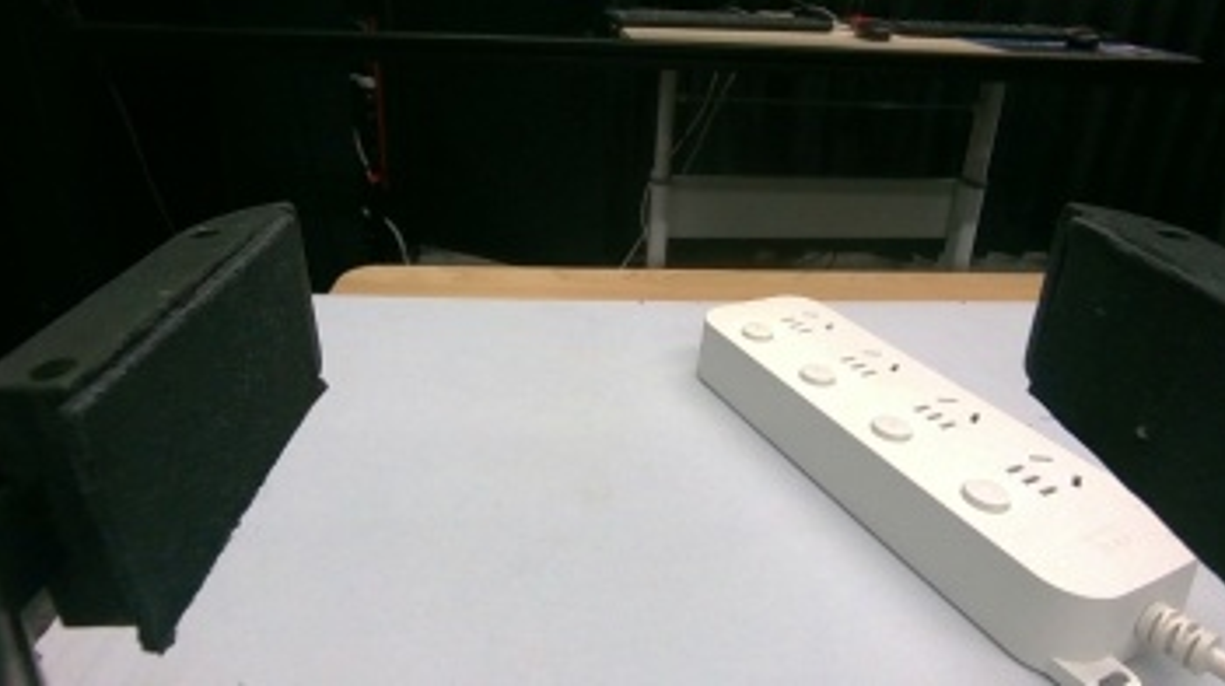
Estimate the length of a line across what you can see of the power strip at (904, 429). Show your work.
Actual size ≈ 20.4 cm
Edge pixels: (755, 302), (1135, 628)
Size in pixels = √((1135 - 755)² + (628 - 302)²) = 501 px
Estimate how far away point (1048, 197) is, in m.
2.469
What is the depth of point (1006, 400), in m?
0.369
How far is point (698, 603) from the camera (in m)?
0.243
